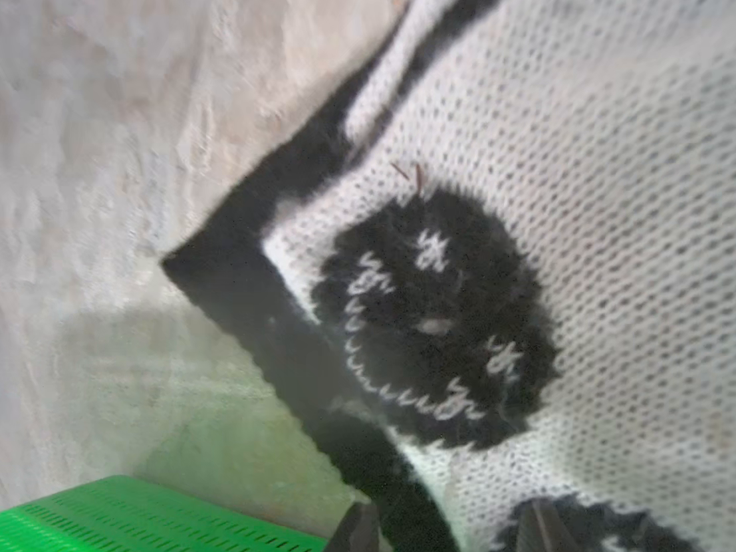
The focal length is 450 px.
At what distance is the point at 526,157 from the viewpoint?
9.9 centimetres

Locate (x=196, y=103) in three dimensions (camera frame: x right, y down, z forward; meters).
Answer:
(-0.077, -0.075, 0.225)

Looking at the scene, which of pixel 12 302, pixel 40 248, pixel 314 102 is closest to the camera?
pixel 314 102

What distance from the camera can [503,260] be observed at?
11.1cm

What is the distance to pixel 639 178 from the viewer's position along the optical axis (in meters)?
0.084

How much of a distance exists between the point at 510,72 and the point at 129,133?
0.233 metres

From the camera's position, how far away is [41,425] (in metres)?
0.455

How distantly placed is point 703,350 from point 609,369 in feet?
0.070

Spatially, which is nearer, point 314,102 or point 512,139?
point 512,139

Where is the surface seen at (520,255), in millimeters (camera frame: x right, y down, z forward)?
(39, -5, 108)

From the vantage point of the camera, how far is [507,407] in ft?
0.402

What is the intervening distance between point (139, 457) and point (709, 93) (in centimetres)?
37.7

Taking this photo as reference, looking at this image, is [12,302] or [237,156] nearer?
[237,156]

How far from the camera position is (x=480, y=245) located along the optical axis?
0.373 ft

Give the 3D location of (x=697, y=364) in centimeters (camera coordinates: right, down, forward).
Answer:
(7.2, 1.8, 8.7)

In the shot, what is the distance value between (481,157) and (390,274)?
0.044m

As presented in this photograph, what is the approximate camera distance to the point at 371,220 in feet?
0.441

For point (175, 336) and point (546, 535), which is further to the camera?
point (175, 336)

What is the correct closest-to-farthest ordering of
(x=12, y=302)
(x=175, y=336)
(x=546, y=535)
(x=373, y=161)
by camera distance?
(x=546, y=535) < (x=373, y=161) < (x=175, y=336) < (x=12, y=302)

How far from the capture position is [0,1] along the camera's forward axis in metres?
0.327

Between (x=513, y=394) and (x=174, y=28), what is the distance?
214 millimetres

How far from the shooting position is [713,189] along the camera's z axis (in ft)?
0.246

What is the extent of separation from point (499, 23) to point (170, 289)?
0.231 meters
